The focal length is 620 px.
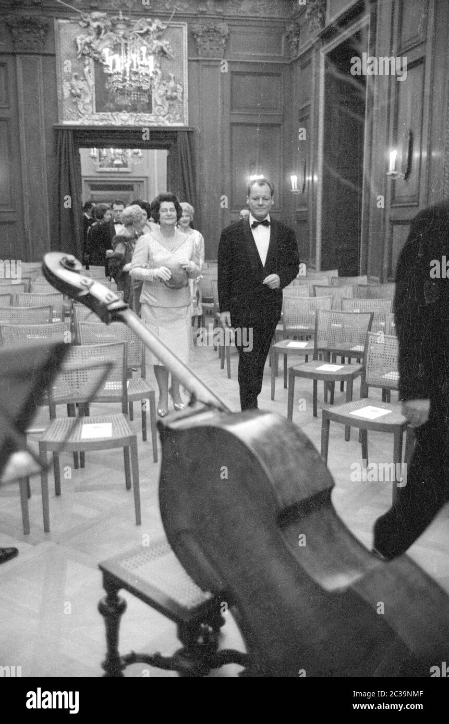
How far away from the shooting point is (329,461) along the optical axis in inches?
158

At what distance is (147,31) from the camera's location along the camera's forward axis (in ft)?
35.2

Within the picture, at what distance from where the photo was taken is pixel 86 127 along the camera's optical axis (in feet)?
35.5

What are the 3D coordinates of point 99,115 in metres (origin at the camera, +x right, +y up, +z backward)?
(-2.19, 4.32, -10.88)

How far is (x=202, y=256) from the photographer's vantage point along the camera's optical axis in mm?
5094

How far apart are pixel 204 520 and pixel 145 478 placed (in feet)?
8.60

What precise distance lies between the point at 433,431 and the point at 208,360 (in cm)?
503

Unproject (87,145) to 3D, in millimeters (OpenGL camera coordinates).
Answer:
(-2473, 3907, -11195)

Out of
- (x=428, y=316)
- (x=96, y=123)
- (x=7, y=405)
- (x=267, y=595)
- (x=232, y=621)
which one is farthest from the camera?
(x=96, y=123)

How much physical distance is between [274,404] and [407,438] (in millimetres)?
2005

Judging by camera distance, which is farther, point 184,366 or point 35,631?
point 35,631

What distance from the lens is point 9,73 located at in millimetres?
10570

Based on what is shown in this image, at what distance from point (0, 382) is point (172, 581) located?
72.5 inches

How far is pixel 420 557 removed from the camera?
2.79m

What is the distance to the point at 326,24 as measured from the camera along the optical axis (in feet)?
28.9

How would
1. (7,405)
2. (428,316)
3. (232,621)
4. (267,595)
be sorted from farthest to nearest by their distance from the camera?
(7,405) → (232,621) → (428,316) → (267,595)

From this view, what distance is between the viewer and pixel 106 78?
10758 mm

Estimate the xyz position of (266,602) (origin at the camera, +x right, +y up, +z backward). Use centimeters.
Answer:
(8, -46, -118)

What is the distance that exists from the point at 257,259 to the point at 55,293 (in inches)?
116

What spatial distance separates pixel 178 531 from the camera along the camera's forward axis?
1309mm

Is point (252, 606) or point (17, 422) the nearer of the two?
point (252, 606)

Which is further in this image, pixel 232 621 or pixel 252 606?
pixel 232 621

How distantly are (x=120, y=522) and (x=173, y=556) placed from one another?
1.60m
